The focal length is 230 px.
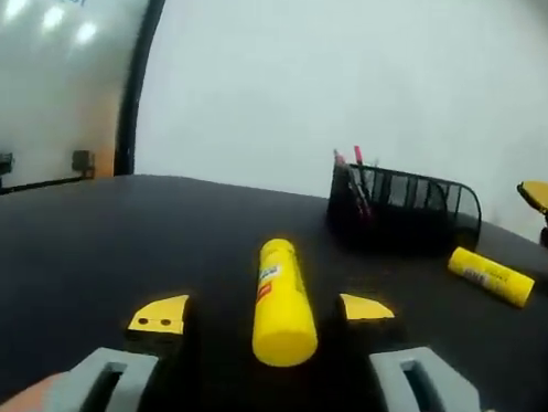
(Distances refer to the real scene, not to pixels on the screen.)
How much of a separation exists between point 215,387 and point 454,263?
0.25 m

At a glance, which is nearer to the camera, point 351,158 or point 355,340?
point 355,340

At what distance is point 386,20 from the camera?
525mm

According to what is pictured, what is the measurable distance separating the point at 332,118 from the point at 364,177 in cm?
36.2

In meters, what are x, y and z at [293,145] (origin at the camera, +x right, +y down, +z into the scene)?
(0.058, -0.174, 0.657)

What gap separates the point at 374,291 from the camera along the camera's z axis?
169 millimetres

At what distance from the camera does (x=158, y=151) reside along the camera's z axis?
70.5cm

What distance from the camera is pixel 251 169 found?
0.69 metres

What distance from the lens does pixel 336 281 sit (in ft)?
0.60

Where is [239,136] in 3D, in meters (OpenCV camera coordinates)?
(-0.101, -0.206, 0.669)

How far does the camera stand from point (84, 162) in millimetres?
532

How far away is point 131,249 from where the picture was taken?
0.606 ft

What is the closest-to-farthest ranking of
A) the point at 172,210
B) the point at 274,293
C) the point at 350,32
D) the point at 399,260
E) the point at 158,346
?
the point at 158,346 → the point at 274,293 → the point at 399,260 → the point at 172,210 → the point at 350,32

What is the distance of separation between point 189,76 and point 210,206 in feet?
1.68

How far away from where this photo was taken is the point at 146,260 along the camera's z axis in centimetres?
17.2

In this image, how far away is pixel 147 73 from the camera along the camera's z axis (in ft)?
2.14

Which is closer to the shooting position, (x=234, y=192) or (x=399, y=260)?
(x=399, y=260)

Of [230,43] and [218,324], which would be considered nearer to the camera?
[218,324]

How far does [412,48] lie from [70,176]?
114.3 cm

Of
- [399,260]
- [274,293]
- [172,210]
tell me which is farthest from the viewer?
[172,210]

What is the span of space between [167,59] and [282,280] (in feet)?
2.75

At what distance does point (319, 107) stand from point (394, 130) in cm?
23.8

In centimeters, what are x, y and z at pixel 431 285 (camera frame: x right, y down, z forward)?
(14.9, 7.6, 17.4)
